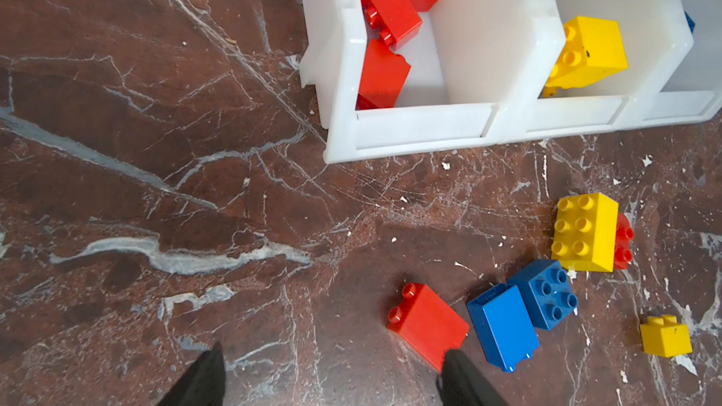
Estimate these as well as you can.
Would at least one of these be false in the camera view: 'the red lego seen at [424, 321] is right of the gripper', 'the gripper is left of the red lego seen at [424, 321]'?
No.
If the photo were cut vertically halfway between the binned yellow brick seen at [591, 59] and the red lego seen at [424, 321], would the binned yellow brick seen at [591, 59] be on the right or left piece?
Right.
